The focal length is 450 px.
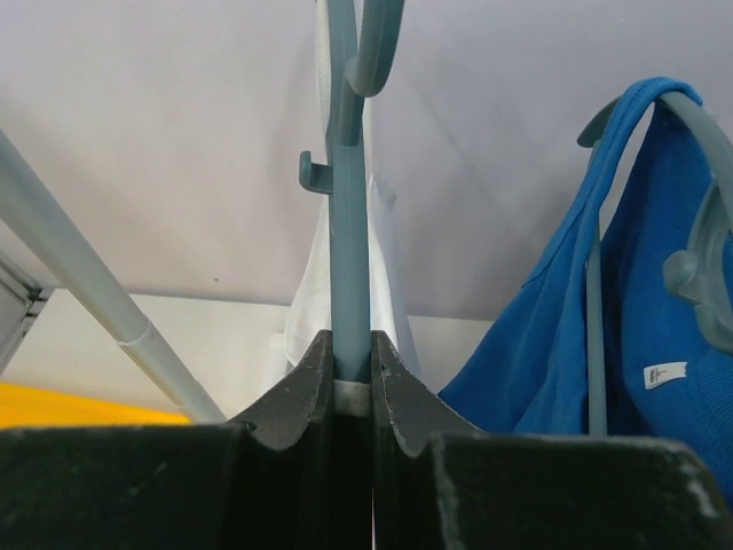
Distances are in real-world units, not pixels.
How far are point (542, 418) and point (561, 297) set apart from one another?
7.6 cm

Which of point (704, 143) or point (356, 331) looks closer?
point (356, 331)

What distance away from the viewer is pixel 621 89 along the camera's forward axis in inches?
14.56

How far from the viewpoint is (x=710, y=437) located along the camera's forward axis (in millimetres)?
149

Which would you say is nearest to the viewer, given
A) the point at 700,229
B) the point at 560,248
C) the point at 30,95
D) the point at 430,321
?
the point at 700,229

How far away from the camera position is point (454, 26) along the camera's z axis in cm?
34.5

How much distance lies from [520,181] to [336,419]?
16.23 inches

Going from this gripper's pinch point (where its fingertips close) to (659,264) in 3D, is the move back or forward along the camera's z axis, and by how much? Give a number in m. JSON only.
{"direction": "forward", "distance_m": 0.055}

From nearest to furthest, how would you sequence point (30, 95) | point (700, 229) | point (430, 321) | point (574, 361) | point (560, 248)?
point (700, 229), point (574, 361), point (560, 248), point (30, 95), point (430, 321)

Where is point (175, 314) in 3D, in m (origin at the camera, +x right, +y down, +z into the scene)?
(-0.291, 0.054, 0.682)

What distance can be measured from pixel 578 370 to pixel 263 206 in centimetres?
40.8

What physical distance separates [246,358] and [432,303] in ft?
0.907

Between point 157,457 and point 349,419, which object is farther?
point 349,419

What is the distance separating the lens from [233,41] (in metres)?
0.374

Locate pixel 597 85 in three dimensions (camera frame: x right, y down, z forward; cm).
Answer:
(19.2, -16.1, 36.9)

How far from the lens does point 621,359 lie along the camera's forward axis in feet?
0.679

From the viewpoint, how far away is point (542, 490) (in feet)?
0.103

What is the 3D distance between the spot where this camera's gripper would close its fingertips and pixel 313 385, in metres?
0.053

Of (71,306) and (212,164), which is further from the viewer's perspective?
(71,306)

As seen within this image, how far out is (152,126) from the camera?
0.454m

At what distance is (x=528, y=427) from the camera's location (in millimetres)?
310

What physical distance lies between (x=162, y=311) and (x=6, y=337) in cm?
26.1

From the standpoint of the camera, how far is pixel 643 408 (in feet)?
0.601

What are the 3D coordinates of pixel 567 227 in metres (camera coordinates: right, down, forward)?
(0.124, -0.032, 0.275)

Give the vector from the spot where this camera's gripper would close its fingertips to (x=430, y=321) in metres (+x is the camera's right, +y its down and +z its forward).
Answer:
(0.097, 0.042, 0.512)

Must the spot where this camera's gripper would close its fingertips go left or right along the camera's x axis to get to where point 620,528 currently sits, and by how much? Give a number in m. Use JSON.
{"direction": "right", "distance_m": 0.021}

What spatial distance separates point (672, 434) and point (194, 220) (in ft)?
1.759
